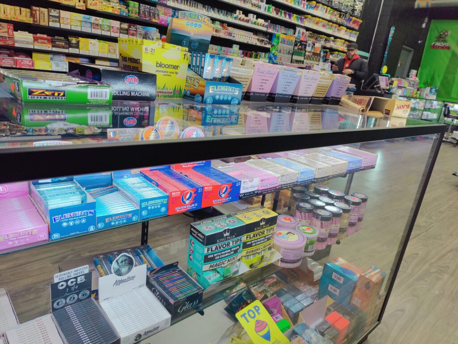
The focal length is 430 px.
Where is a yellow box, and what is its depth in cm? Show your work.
Location: (156, 63)
Edges: (118, 40), (184, 82)
Span in pixels = √((184 − 118)² + (82 − 40)²) = 78 px
Real span ≈ 20.5 cm
Distance from the camera = focal length × real span / span in pixels = 430 × 20.5 / 78 = 113.0 cm
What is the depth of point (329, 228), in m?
1.640
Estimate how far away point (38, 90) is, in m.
0.827
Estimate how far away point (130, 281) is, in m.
1.049
